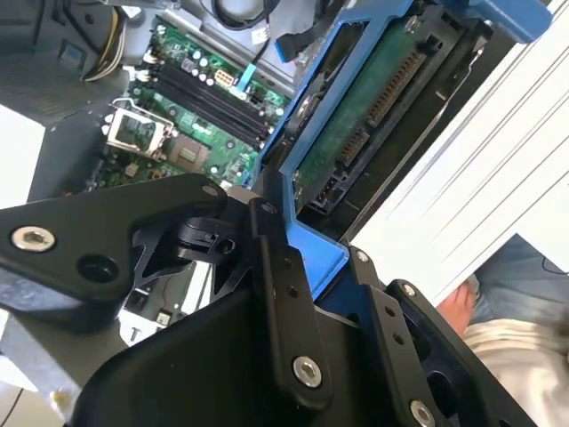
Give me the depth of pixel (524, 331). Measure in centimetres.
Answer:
75.9 centimetres
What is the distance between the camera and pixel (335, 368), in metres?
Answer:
0.076 metres
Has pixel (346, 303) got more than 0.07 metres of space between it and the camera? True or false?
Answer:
true
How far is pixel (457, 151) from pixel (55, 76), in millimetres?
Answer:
466 millimetres
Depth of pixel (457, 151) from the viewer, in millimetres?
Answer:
444 millimetres
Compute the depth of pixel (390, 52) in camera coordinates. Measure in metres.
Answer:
0.127 metres
